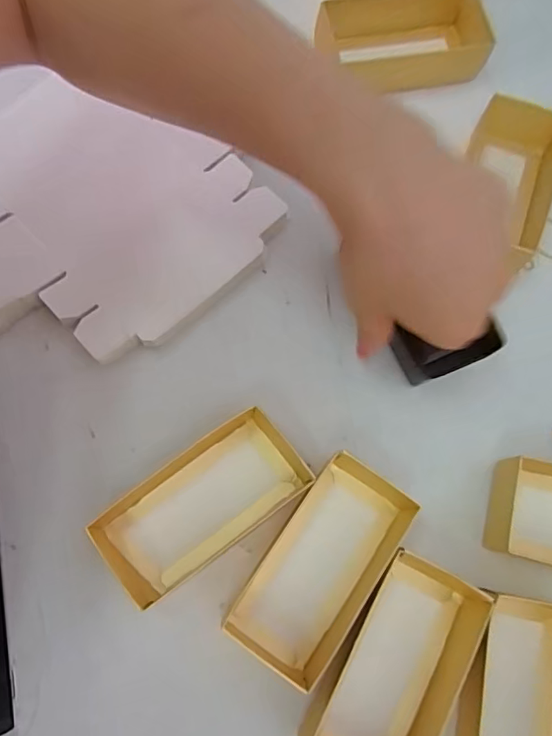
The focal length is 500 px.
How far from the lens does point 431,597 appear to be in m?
0.29

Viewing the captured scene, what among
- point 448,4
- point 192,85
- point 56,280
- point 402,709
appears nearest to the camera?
point 192,85

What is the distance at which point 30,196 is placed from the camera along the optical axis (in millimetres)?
322

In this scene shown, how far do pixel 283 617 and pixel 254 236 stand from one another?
0.23 meters

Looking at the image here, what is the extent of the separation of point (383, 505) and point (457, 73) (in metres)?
0.32

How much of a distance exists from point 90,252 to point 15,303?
0.183ft

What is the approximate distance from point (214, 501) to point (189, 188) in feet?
0.67

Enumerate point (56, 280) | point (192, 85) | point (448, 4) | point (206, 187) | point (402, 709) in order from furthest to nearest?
point (448, 4) > point (206, 187) > point (56, 280) > point (402, 709) > point (192, 85)

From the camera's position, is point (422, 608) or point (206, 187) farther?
point (206, 187)

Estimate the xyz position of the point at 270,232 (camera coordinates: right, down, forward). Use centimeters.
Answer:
(-0.6, -8.5, 33.3)

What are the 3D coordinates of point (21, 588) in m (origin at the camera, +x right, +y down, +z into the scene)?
(-0.146, 0.127, 0.267)

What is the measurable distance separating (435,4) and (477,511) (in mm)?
364

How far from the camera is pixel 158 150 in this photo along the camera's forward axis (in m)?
0.34

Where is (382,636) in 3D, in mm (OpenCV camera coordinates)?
(61, 157, 282)

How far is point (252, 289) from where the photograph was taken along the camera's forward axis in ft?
1.11

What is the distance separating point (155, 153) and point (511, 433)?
0.29 metres

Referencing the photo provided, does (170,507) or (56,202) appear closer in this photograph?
(170,507)

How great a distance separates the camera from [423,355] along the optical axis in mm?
319

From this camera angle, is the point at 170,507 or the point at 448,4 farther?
the point at 448,4

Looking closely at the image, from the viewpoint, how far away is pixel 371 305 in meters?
0.24

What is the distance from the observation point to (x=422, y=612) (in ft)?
0.94

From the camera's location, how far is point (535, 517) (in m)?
0.30

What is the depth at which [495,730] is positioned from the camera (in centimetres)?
27.6
